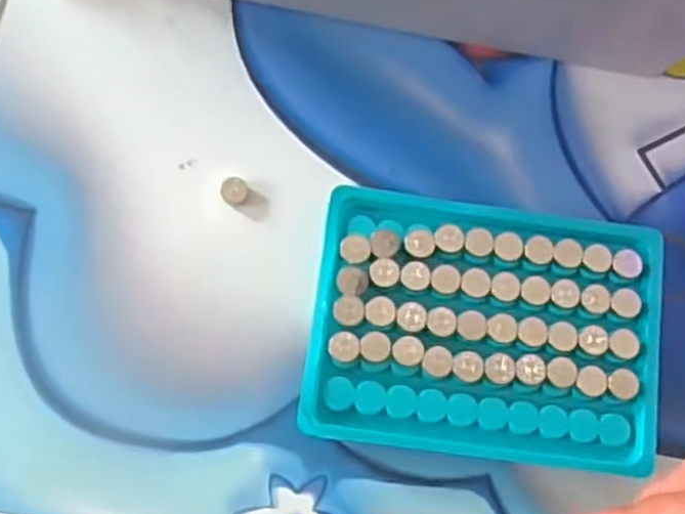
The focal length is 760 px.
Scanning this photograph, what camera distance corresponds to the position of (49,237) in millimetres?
307

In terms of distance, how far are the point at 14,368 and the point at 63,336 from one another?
0.069 ft

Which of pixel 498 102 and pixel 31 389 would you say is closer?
pixel 31 389

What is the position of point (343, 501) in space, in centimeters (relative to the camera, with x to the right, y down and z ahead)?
(0.0, 9.2, 28.6)

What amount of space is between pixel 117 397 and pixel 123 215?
0.073m

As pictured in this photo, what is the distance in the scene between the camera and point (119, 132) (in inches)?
12.43

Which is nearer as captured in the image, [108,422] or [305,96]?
[108,422]

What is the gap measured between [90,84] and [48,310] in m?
0.095

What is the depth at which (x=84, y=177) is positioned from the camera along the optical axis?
0.311 m

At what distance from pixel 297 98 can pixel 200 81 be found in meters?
0.042

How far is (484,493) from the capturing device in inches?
11.39

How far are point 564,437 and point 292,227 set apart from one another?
134 millimetres

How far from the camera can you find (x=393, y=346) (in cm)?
28.0

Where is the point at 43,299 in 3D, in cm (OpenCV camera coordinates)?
(-11.6, 1.7, 30.0)

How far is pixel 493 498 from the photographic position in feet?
0.947

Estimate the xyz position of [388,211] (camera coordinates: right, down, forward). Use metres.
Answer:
(0.018, -0.018, 0.298)

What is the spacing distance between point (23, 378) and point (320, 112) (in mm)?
158

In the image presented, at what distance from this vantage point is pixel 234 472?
0.288 meters

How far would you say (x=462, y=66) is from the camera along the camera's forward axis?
33.0 cm

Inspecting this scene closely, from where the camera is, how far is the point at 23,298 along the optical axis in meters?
0.300

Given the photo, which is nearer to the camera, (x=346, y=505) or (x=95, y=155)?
(x=346, y=505)
